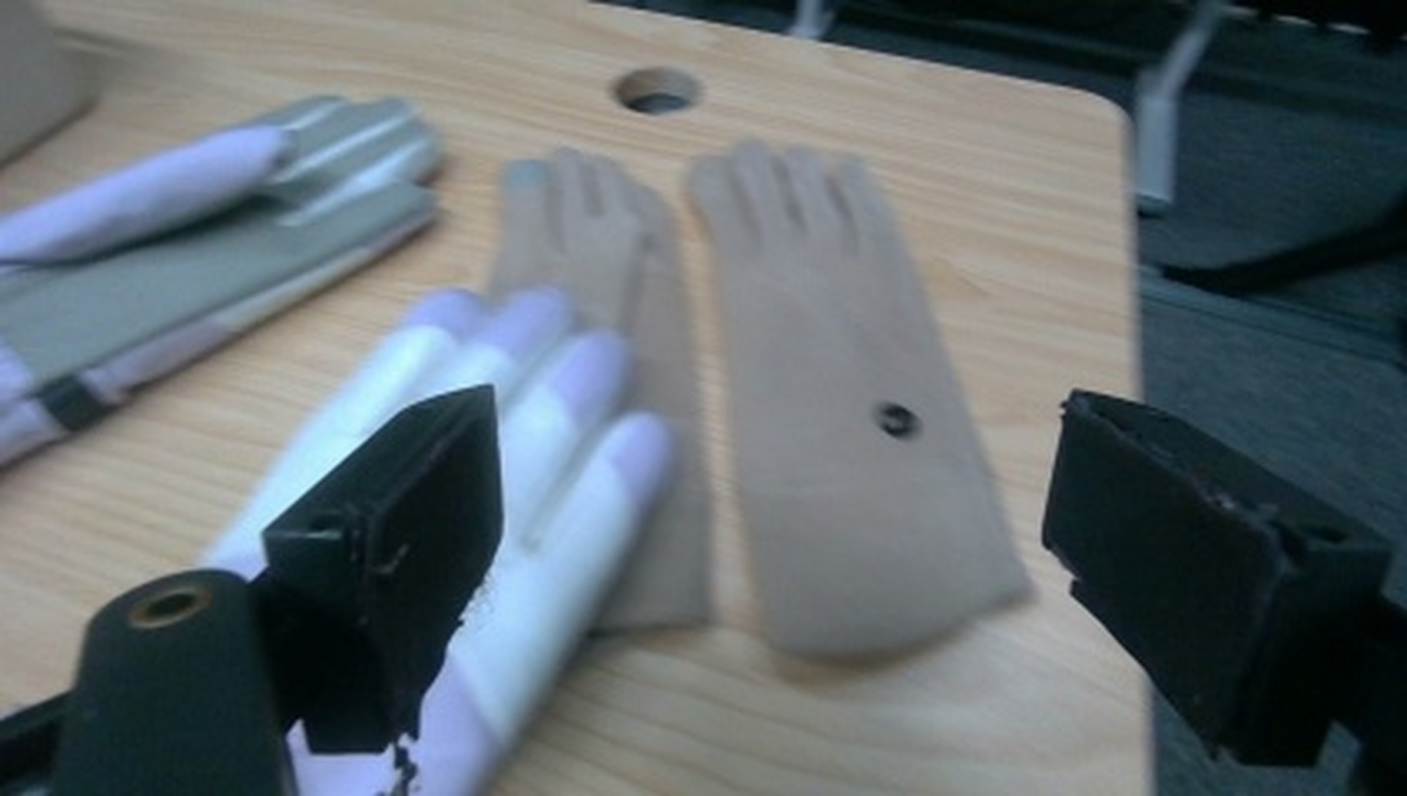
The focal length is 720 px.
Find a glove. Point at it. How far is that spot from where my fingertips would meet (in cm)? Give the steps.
Where the fingertips would meet: pixel (759, 439), depth ≈ 11.2 cm
Glove: pixel (187, 243), depth ≈ 27.9 cm
Forward = object depth - fingertip depth = 27.9 - 11.2 = 16.7 cm
Right of the fingertips ≈ -21.0 cm
Down from the fingertips ≈ -6.6 cm
Straight-line distance = sqrt(forward^2 + right^2 + down^2) = sqrt(16.7^2 + (-21.0)^2 + (-6.6)^2) = 27.6 cm
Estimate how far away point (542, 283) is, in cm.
29.0
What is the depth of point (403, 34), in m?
0.435
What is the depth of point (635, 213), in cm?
31.0
